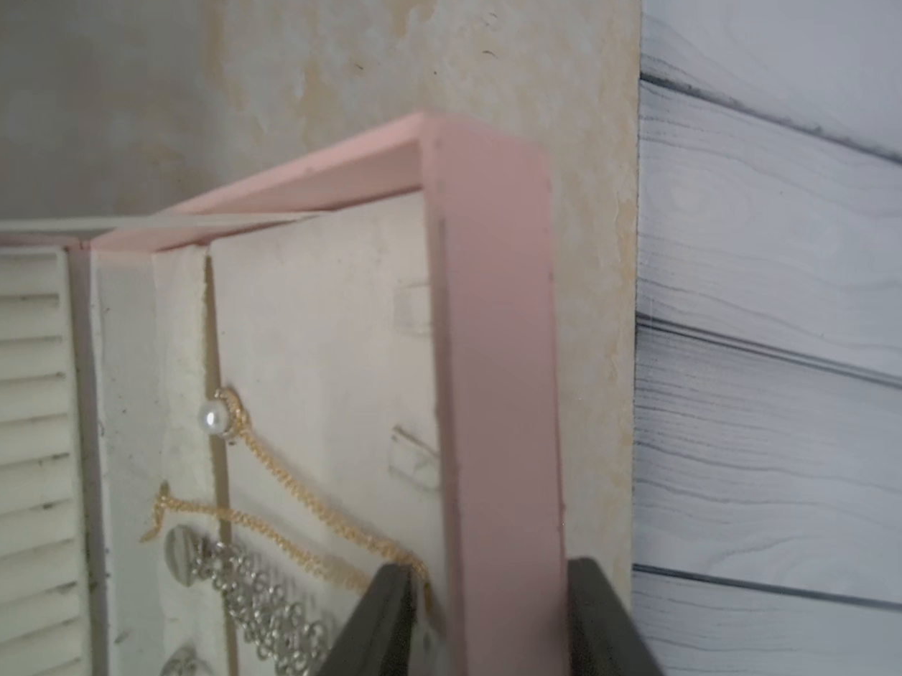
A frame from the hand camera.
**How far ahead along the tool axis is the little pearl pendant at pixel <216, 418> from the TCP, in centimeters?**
4.3 cm in the pointing direction.

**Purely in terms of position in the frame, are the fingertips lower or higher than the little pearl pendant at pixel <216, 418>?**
The fingertips are lower in the frame.

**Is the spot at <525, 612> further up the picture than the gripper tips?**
No.

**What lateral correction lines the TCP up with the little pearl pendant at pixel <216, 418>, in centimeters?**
Just about 7.6 cm left.

